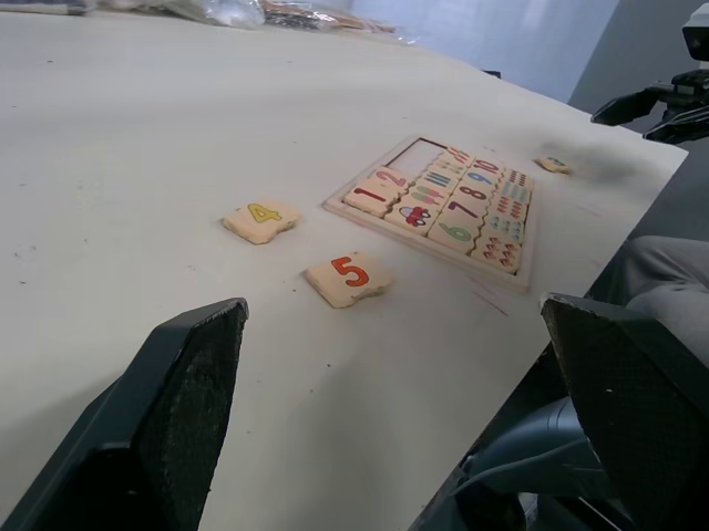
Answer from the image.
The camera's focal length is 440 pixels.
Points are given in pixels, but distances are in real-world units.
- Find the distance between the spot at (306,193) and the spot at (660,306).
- The spot at (660,306) lies at a distance from the spot at (306,193) of about 33.8 inches.
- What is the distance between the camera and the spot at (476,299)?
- The depth of the spot at (476,299) is 8.9 inches.
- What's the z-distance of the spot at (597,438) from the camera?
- The spot at (597,438) lies at roughly 3.1 inches from the camera.
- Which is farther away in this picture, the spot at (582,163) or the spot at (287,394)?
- Seen from the camera, of the spot at (582,163) and the spot at (287,394) the further one is the spot at (582,163).
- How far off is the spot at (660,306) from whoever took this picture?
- The distance from the camera to the spot at (660,306) comes out to 33.0 inches.
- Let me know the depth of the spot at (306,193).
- The camera sees the spot at (306,193) at a depth of 10.6 inches.
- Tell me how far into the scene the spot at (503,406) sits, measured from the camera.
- The camera is separated from the spot at (503,406) by 6.9 inches.
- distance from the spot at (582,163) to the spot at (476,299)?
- The spot at (582,163) and the spot at (476,299) are 13.9 inches apart.
